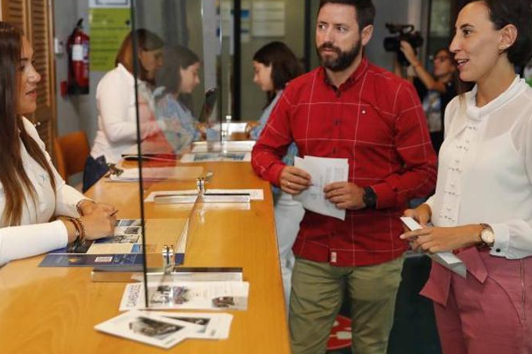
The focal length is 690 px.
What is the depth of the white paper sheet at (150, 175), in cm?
235.2
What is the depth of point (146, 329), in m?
1.437
